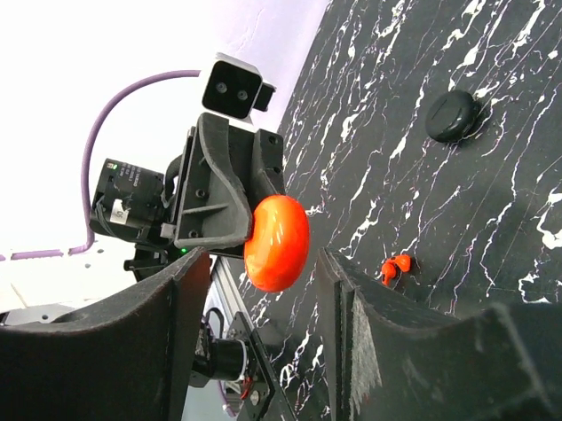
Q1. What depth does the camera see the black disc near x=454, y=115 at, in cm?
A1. It's 31.2 centimeters away.

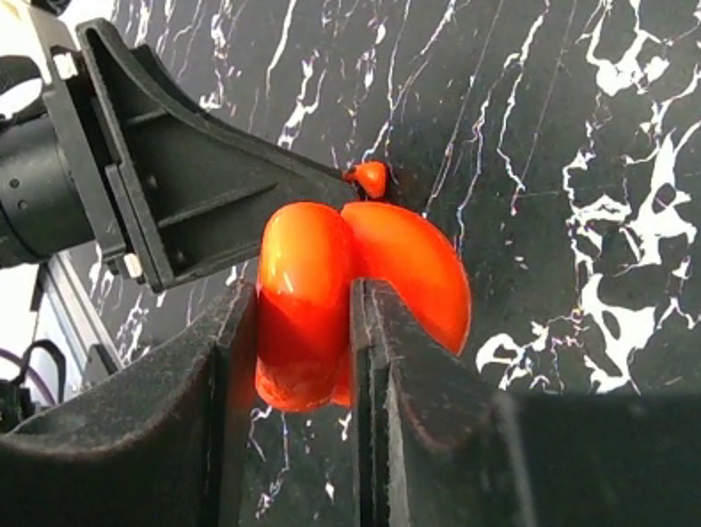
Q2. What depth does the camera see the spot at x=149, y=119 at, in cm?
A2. It's 25.0 centimeters away.

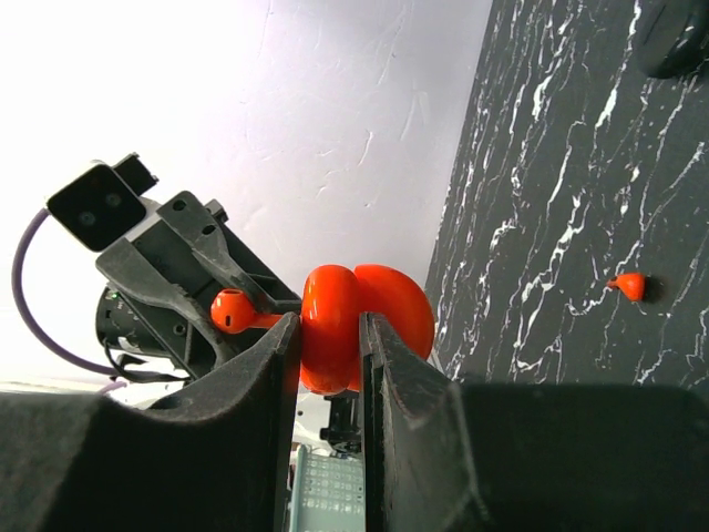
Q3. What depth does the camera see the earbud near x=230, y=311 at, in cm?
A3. It's 16.3 centimeters away.

